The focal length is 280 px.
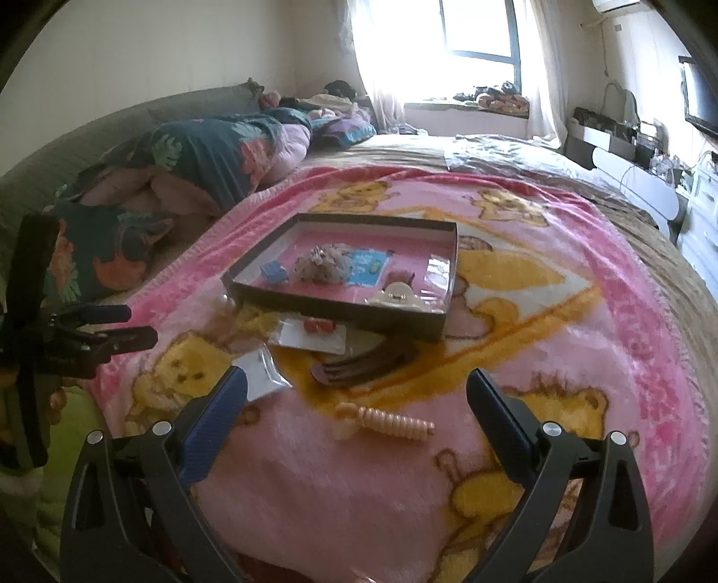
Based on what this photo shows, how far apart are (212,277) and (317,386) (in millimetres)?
323

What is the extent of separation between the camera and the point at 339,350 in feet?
0.93

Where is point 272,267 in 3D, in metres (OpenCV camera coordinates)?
(-0.121, -0.038, 0.382)

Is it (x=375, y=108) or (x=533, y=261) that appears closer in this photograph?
(x=533, y=261)

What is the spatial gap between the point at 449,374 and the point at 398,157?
1.02 meters

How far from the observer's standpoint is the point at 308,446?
0.20m

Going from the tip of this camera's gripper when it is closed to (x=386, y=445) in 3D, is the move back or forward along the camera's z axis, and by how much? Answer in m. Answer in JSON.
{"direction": "forward", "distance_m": 0.064}

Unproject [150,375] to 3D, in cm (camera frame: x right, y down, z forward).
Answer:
(-26.2, 10.3, 26.7)

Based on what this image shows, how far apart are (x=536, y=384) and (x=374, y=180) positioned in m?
0.67

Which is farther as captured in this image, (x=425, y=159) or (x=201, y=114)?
(x=201, y=114)

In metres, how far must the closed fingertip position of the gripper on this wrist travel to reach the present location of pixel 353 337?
0.17

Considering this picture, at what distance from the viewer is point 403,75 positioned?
2.23 m

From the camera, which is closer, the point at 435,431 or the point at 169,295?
the point at 435,431

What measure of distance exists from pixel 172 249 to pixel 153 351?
40.7 cm

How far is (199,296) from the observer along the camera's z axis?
0.40 metres

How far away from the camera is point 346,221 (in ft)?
1.60

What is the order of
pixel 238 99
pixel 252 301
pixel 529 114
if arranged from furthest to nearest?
1. pixel 529 114
2. pixel 238 99
3. pixel 252 301

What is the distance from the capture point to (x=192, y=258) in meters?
0.51

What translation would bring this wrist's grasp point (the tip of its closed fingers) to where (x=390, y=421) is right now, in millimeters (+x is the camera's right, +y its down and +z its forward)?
(25, 62, 68)

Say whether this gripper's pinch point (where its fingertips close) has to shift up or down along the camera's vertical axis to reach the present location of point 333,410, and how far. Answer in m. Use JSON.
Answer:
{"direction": "down", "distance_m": 0.065}

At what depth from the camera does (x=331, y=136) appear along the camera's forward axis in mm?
1231

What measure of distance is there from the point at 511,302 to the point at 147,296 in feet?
1.98

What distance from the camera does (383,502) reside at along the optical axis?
16.0 centimetres

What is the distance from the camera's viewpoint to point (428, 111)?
2278mm

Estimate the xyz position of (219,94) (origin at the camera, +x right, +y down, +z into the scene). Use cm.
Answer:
(-99.6, -145.7, 142.1)

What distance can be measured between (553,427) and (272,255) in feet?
1.50

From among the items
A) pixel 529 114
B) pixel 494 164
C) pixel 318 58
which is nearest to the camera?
pixel 494 164
